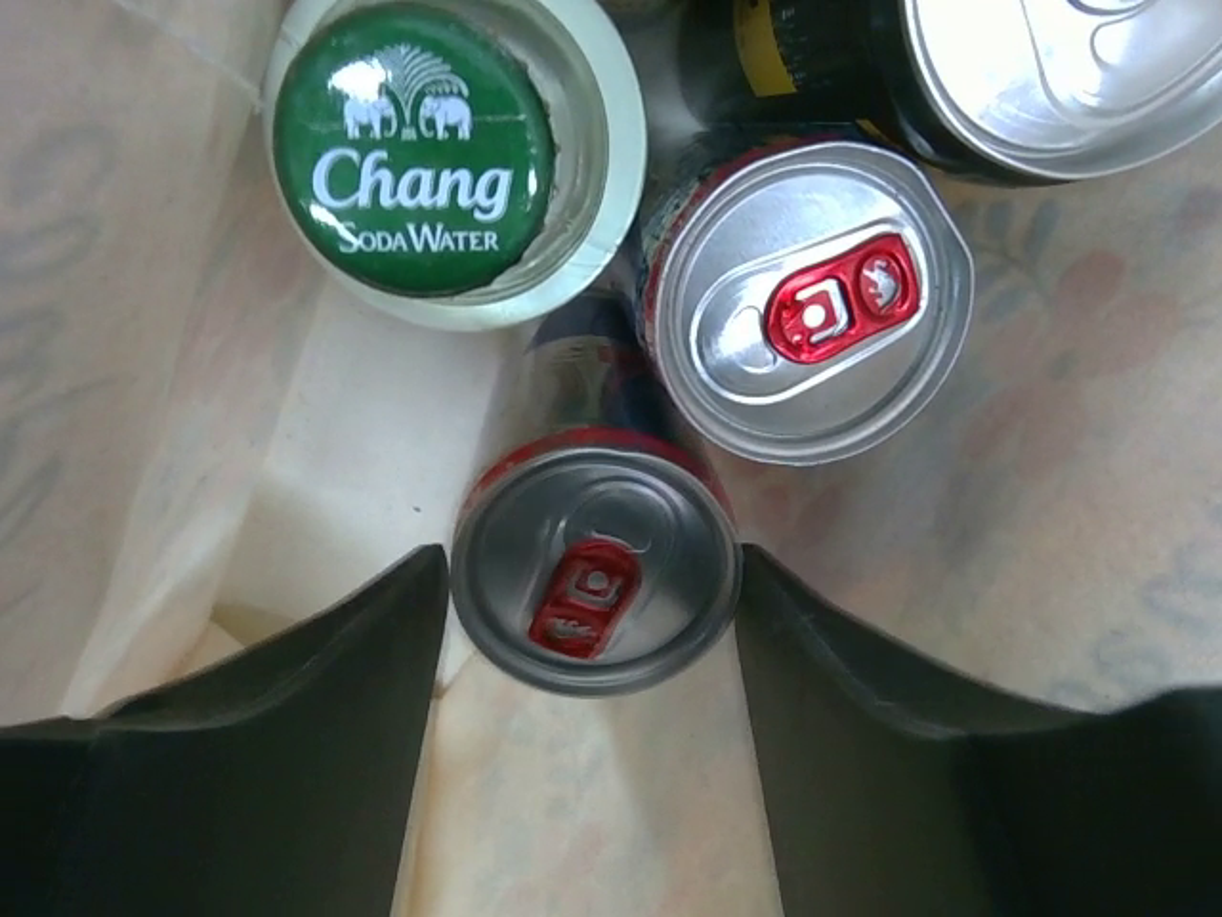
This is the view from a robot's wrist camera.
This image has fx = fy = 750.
Q1. When shrinking the frame from the left edge only, which survives the crop longest, the dark can @ x=1003, y=90 or the silver can @ x=804, y=304?
A1. the dark can

Q2. If you were aiming the camera, would you swing it left or right to put the silver can @ x=804, y=304 dead centre?
A2. right

Q3. To drag the dark can @ x=1003, y=90 away from the centre of the photo, which way should it be pulled, left or right?
A3. right

Q4. Would a line sliding down from the top of the photo reach the dark can @ x=1003, y=90 before the silver can @ x=804, y=304?
A4. yes

